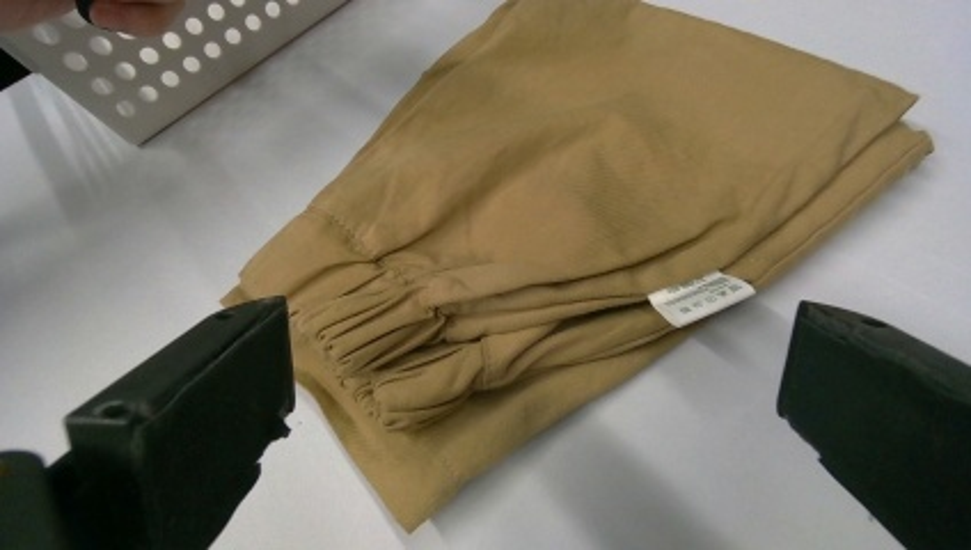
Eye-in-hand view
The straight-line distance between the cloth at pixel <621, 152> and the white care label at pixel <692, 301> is 0.07 m.
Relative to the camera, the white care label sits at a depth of 0.15 m.
